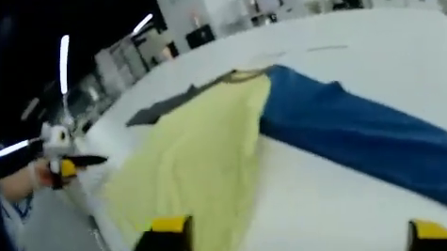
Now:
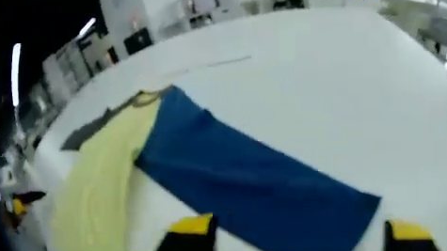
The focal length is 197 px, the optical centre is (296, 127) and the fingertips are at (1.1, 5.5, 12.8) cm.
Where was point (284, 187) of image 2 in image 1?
[424, 144]
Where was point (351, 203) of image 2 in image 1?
out of view
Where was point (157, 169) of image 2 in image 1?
[287, 131]
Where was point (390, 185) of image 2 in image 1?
out of view
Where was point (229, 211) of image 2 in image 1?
[379, 163]
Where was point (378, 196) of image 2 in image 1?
out of view
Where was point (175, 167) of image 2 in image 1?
[314, 128]
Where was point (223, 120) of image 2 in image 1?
[352, 92]
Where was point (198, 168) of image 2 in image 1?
[342, 128]
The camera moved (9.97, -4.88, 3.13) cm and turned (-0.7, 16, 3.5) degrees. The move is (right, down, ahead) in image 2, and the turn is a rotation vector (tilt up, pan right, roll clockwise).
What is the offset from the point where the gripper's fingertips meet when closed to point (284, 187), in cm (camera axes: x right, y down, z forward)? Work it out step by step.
Same point in image 1: (424, 144)
Lens distortion: too large to triangulate
Depth by eye ≈ 17.9 cm
Right of the camera = (x − centre x) × depth / focal length = (284 − 296) × 17.9 / 197 = -1.1 cm
Down from the camera = (y − centre y) × depth / focal length = (187 − 127) × 17.9 / 197 = 5.5 cm
From the fingertips = (right, down, depth) − fingertips = (-1.1, 5.5, 17.9) − (1.1, 5.5, 12.8) = (-2.2, 0.0, 5.1) cm
Would closing now pinch that exact spot? no
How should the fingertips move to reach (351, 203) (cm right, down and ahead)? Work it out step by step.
Same point in image 1: out of view, so can't triangulate
Depth by eye ≈ 16.0 cm
Right of the camera ≈ 4.9 cm
Down from the camera ≈ 6.7 cm
From the fingertips = (right, down, depth) − fingertips = (4.9, 6.7, 16.0) − (1.1, 5.5, 12.8) = (3.8, 1.2, 3.2) cm
Would closing now pinch that exact spot? no
